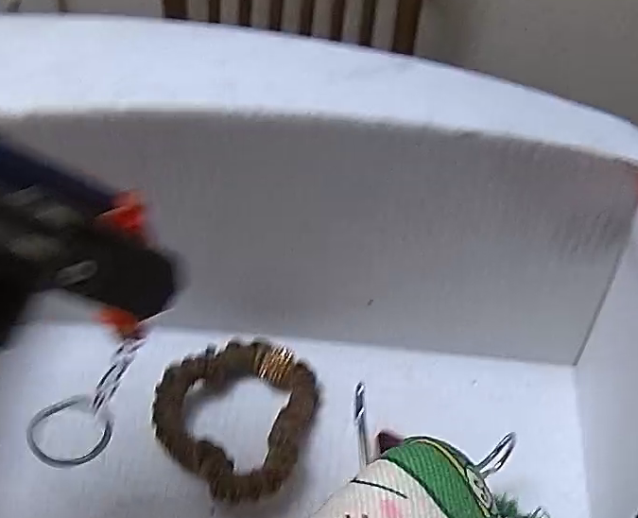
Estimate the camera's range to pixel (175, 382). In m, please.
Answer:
0.268 m
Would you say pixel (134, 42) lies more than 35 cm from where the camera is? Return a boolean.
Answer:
true
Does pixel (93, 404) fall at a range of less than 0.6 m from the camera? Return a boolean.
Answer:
true
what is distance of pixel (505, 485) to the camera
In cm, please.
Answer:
25.0 cm
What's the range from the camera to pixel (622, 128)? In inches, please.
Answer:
18.1 in
